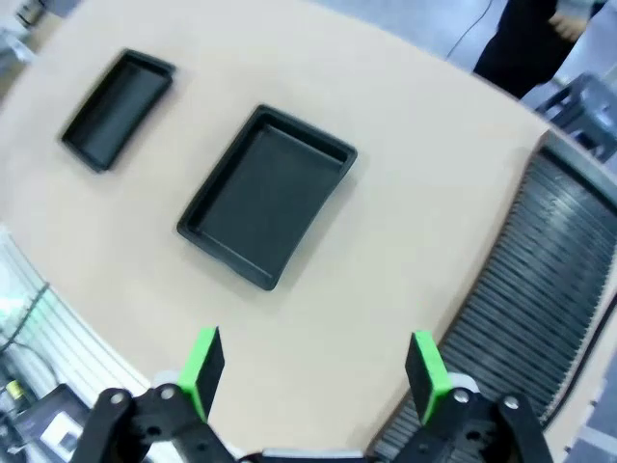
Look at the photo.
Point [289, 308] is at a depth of 388 mm.
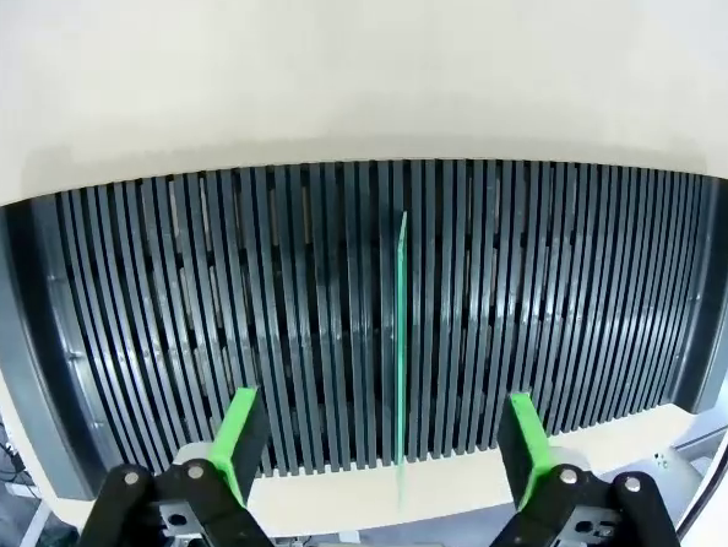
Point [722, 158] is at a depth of 249 mm.
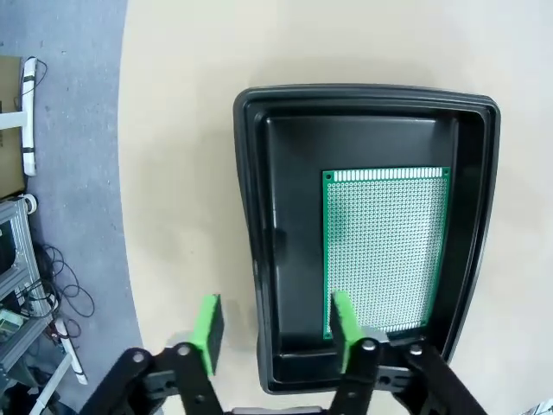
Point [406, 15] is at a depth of 144 mm.
